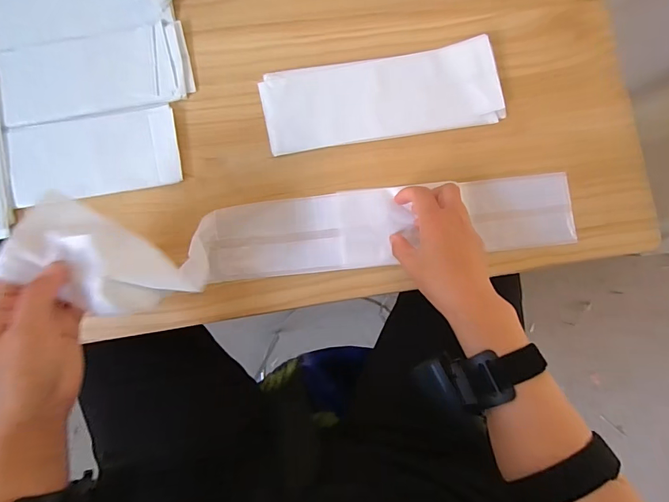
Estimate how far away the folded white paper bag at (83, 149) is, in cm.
39.9
